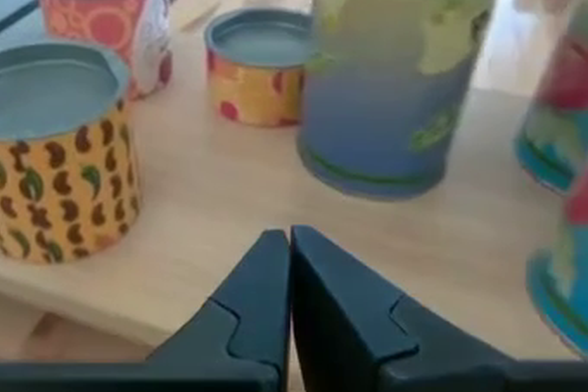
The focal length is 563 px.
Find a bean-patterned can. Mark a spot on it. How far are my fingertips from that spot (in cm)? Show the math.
Where the fingertips would meet: at (286, 253), depth ≈ 11.0 cm
Bean-patterned can: at (38, 149), depth ≈ 17.8 cm
Ahead = object depth - fingertip depth = 17.8 - 11.0 = 6.8 cm
Right of the fingertips ≈ -7.2 cm
Down from the fingertips ≈ -2.1 cm
Straight-line distance = sqrt(ahead^2 + right^2 + down^2) = sqrt(6.8^2 + (-7.2)^2 + (-2.1)^2) = 10.1 cm
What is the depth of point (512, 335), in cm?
18.0
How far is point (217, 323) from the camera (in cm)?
6.7
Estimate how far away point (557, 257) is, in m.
0.181
